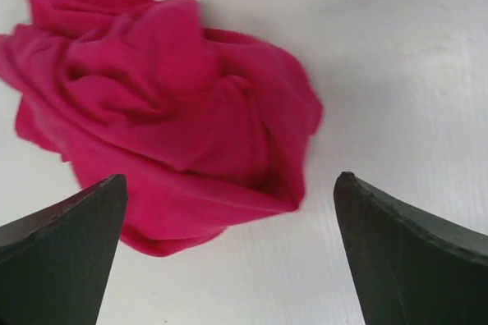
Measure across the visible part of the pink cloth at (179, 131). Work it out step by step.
Actual span ≈ 24.1 cm
Edge pixels: (11, 33), (300, 203)
Span in the image = √((300 − 11)² + (203 − 33)²) = 335 px
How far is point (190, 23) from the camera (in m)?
0.221
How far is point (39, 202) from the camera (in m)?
0.352
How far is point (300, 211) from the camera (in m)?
0.262
